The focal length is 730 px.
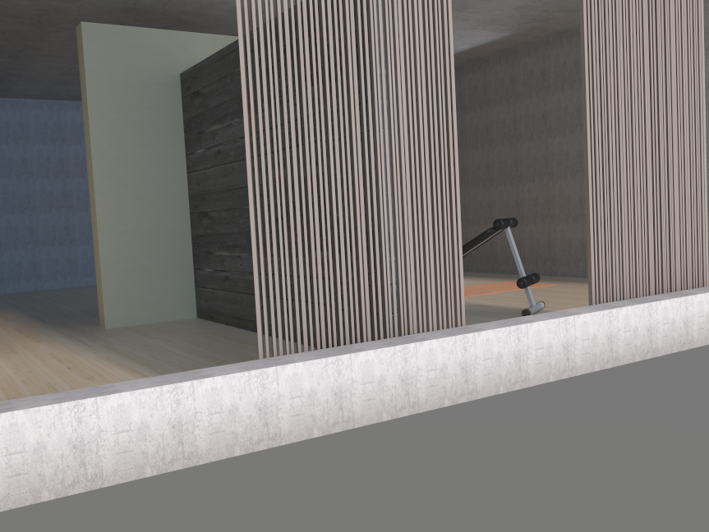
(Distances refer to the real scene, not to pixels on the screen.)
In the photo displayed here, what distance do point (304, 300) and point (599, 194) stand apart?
1.93 m

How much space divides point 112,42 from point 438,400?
4451 mm

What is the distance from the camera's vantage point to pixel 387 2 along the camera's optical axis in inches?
129

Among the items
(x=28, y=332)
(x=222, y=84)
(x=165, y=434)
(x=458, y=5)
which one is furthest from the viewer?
(x=458, y=5)

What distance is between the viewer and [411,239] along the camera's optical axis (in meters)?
3.38

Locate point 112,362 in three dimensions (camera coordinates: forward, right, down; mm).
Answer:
(4541, -1501, 598)

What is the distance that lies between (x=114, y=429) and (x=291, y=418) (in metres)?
0.67

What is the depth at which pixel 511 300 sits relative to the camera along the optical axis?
6.54 metres

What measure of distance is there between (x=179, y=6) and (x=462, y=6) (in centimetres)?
262

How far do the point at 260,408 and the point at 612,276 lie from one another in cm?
235

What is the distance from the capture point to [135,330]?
19.4ft

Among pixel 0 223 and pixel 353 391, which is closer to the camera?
pixel 353 391

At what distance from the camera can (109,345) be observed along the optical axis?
17.2 ft

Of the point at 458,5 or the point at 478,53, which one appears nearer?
the point at 458,5

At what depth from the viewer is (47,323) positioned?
22.1ft

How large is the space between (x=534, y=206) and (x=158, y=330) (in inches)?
192

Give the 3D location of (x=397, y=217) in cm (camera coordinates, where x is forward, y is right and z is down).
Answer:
(333, 20, -22)

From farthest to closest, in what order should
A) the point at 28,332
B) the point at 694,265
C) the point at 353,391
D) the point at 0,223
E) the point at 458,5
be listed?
the point at 0,223
the point at 458,5
the point at 28,332
the point at 694,265
the point at 353,391

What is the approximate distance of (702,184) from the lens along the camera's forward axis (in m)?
4.57

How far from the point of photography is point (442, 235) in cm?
353

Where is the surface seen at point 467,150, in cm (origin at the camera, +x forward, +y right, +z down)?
(968, 151, -154)

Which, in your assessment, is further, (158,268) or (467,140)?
(467,140)

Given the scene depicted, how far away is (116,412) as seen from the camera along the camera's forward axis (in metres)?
2.49
